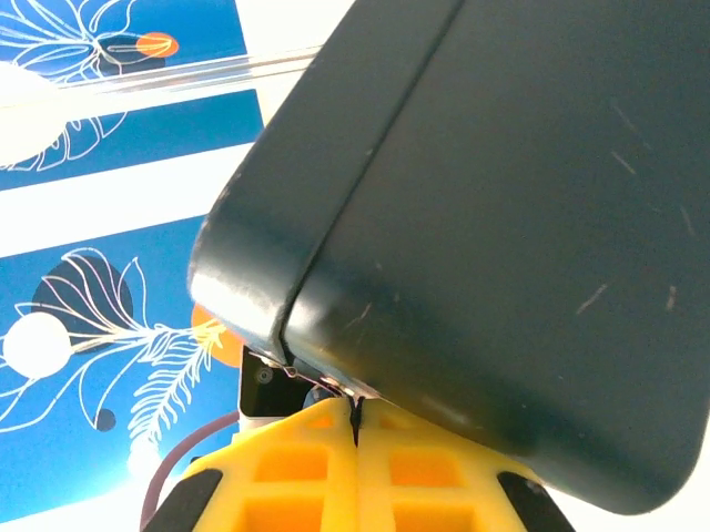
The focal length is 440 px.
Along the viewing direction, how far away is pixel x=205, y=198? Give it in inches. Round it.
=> Roughly 29 inches from the viewpoint.
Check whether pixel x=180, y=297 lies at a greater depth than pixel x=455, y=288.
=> Yep
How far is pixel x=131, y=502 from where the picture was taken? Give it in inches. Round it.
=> Maybe 27 inches.
